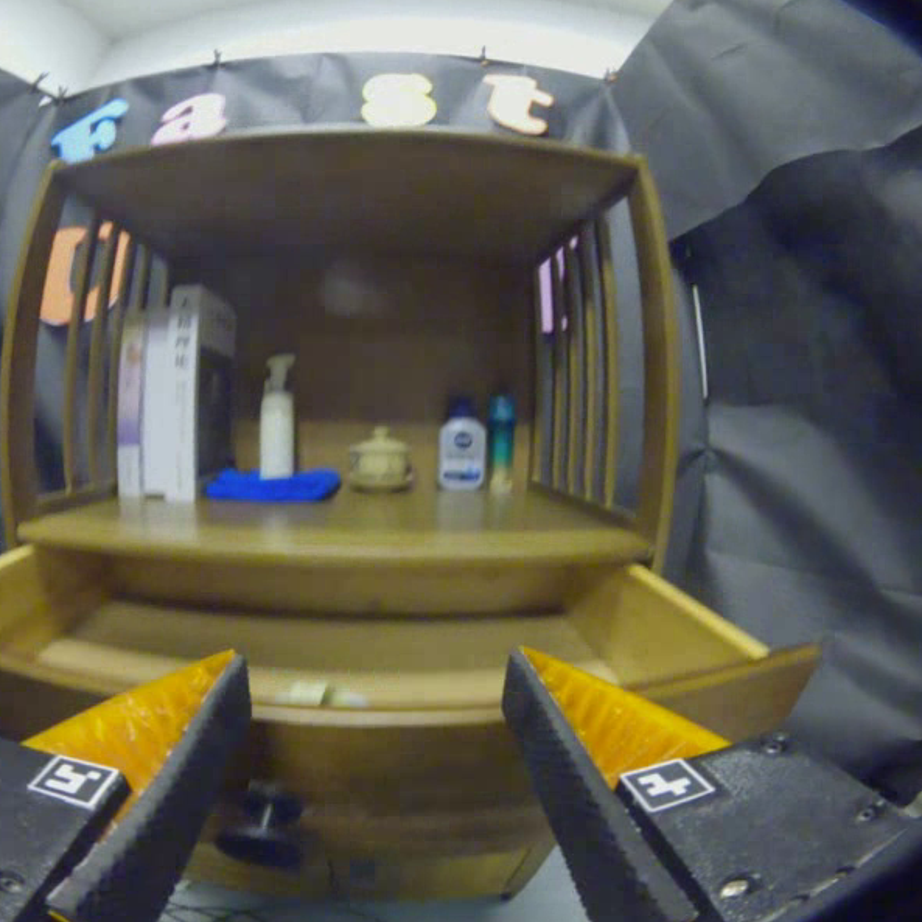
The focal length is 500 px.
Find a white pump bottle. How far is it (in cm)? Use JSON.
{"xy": [277, 422], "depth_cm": 64.5}
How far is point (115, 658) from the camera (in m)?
0.346
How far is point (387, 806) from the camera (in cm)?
17.3
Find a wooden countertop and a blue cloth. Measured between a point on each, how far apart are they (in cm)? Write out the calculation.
Wooden countertop: at (342, 524), depth ≈ 45.1 cm
Blue cloth: at (272, 485), depth ≈ 55.5 cm
Offset across the image ≈ 9.5 cm
Depth offset = 55.5 − 45.1 = 10.4 cm
Distance = √(offset across the image² + depth offset²) = √(9.5² + 10.4²) = 14.1 cm
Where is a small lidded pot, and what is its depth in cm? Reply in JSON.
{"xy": [380, 459], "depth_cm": 62.0}
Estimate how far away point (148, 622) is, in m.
0.421
